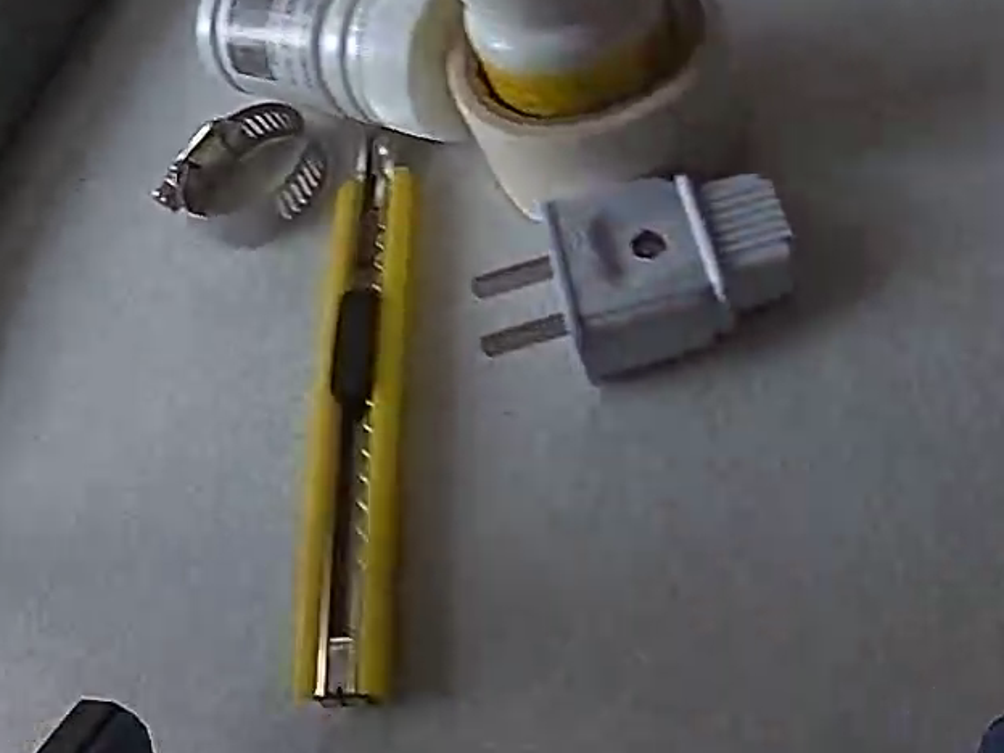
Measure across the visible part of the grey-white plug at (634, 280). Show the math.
Real span ≈ 3.2 cm
Edge pixels: (613, 189), (654, 366)
Apparent span = √((654 - 613)² + (366 - 189)²) = 182 px
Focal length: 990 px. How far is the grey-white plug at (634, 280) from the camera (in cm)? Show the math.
Distance = focal length × real span / apparent span = 990 × 3.2 / 182 = 17.4 cm
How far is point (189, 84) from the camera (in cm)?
25.1
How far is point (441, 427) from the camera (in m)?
0.18
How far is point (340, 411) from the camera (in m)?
0.18
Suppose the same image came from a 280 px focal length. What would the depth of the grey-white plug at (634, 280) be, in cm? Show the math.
Distance = focal length × real span / apparent span = 280 × 3.2 / 182 = 4.9 cm
